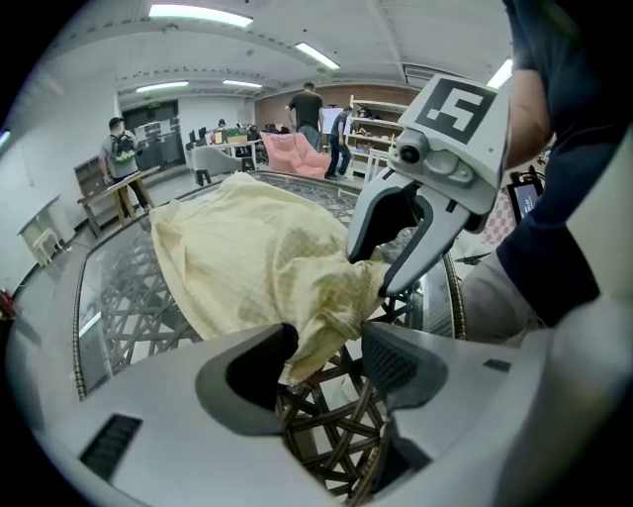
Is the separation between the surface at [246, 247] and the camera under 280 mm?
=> Yes.
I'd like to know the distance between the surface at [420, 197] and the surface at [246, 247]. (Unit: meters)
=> Roughly 0.174 m.
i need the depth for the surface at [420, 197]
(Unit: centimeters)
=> Roughly 10.8 cm.
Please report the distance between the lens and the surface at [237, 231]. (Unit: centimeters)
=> Roughly 18.1 cm.
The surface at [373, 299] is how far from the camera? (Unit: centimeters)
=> Roughly 11.9 cm.
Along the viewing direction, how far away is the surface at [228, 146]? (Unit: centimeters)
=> Roughly 224.0 cm.
